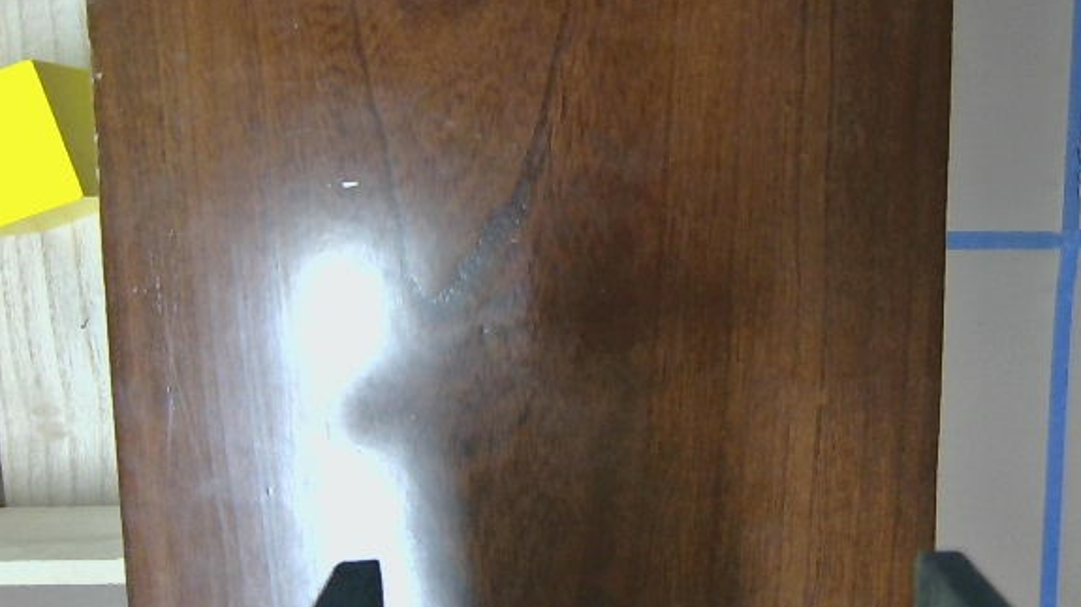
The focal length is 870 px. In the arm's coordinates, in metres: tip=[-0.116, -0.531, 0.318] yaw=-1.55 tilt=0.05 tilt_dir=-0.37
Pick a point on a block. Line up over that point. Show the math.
Block: at (34, 179)
Spot straight below the gripper: (612, 423)
Error right in the picture ≈ -0.196 m
Error up in the picture ≈ 0.083 m
Picture right, in the arm's axes = (cos(yaw), sin(yaw)) = (cos(-1.55), sin(-1.55)) = (0.021, -1.000)
Picture up, in the arm's axes = (-sin(yaw), cos(yaw)) = (1.000, 0.021)
Move = error right × picture right + error up × picture up = -0.196 × (0.021, -1.000) + 0.083 × (1.000, 0.021) = (0.079, 0.198) m
New position = tip + move = (-0.116, -0.531) + (0.079, 0.198) = (-0.037, -0.333) m
Length of the move = √(0.079² + 0.198²) = 0.213 m
Already lined up (within 0.02 m)? 0.213 ≥ 0.02, so no
